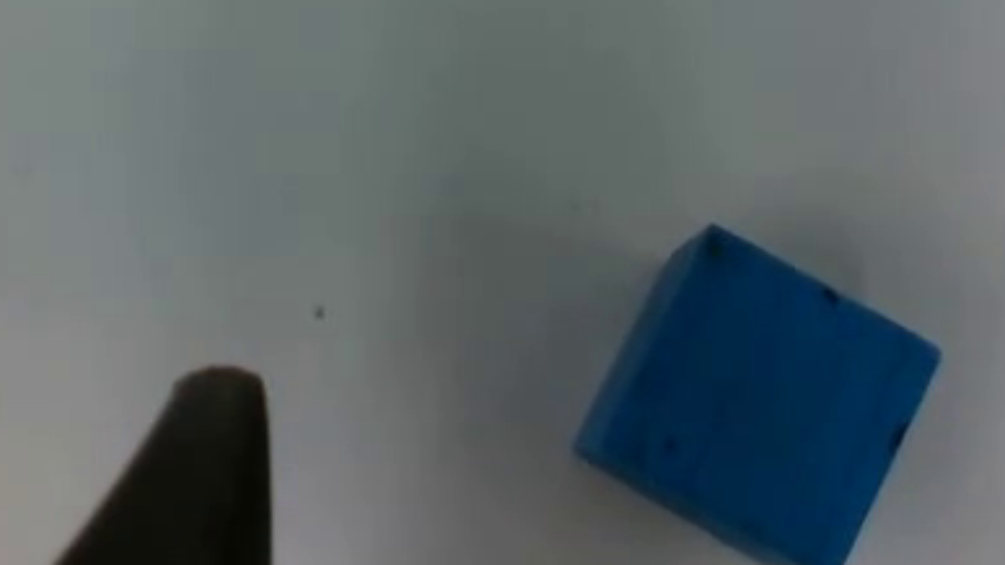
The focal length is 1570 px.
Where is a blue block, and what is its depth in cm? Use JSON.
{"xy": [757, 403], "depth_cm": 30.0}
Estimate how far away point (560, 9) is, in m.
0.38
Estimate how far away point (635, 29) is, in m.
0.38
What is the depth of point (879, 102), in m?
0.37
